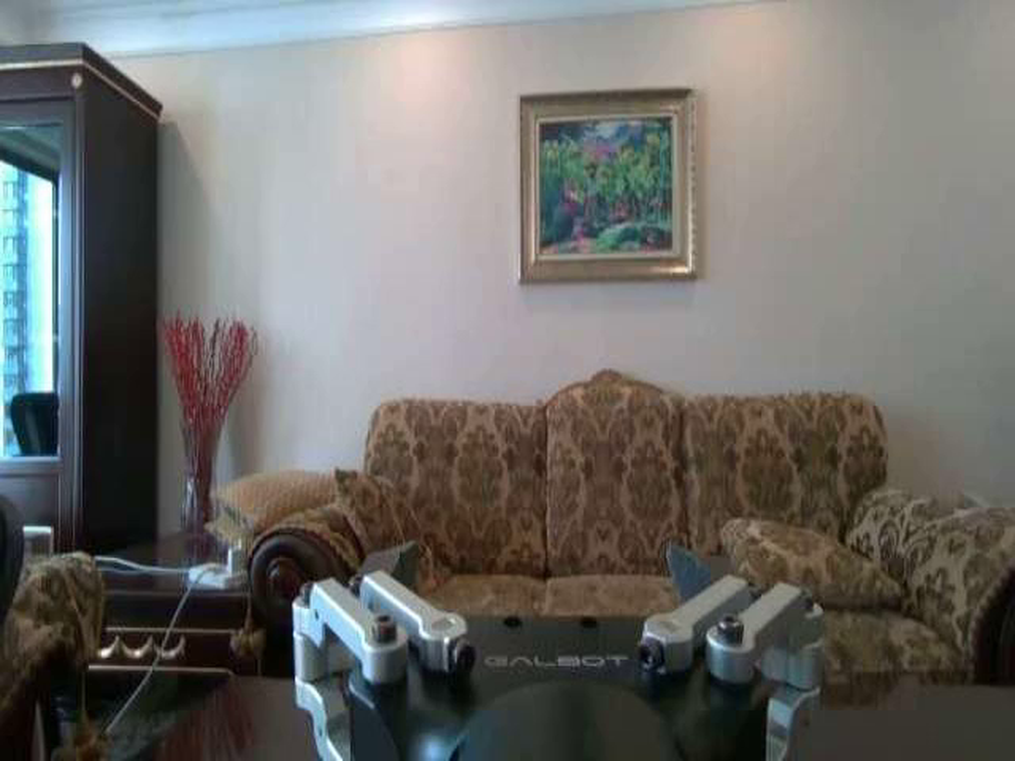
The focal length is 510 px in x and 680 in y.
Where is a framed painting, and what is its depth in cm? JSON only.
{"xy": [608, 157], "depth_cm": 230.2}
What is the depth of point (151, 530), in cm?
240.7
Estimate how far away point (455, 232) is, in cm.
237.3
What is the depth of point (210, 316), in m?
2.467
